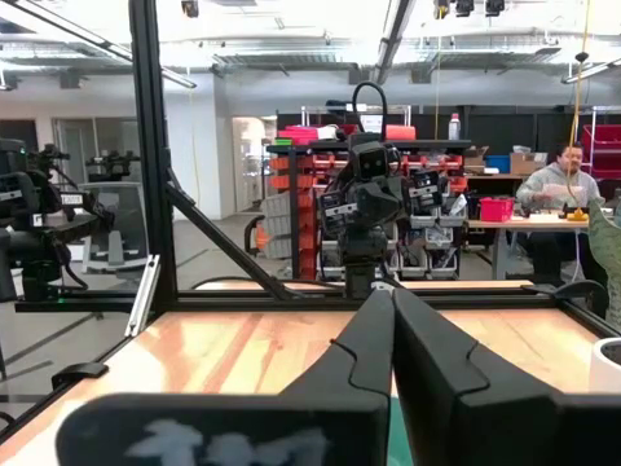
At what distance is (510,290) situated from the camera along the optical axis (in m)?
0.773

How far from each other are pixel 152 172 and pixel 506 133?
137.37 inches

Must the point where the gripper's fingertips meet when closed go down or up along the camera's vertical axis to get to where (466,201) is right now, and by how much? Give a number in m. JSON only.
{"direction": "up", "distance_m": 0.201}

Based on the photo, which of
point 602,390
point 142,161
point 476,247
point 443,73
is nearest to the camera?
point 602,390

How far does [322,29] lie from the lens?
168.49 inches

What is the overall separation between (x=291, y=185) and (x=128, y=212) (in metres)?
1.418

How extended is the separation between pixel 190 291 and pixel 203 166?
176.49 inches

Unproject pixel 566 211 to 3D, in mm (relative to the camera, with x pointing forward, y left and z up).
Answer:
(2384, -1550, 130)

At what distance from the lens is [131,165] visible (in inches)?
149.67

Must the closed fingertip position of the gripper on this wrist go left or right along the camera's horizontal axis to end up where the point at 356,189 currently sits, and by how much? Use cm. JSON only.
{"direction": "right", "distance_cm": 4.7}

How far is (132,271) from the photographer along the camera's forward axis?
3034mm

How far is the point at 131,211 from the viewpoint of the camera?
3.232 meters

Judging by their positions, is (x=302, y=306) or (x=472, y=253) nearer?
(x=302, y=306)

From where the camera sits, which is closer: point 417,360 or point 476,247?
point 417,360

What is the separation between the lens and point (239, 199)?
5.165 meters

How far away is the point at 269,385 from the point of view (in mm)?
510

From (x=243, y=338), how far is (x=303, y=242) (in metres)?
1.980

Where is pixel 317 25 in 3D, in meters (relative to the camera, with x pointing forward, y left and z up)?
(4.246, -0.082, 2.114)

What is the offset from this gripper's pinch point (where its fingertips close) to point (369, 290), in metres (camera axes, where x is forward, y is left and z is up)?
(0.640, -0.087, -0.085)

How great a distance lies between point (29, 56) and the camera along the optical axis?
4.689m

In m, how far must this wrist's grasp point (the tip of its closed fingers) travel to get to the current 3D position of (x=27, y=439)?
0.474

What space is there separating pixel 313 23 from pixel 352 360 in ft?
15.395

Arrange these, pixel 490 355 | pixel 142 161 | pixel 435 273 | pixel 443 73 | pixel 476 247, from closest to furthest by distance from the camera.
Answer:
pixel 490 355, pixel 142 161, pixel 435 273, pixel 476 247, pixel 443 73

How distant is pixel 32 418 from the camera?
466 mm

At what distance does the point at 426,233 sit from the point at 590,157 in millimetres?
2077

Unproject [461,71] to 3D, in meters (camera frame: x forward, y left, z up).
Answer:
(4.359, -1.631, 1.739)

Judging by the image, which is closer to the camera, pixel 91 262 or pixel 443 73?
pixel 91 262
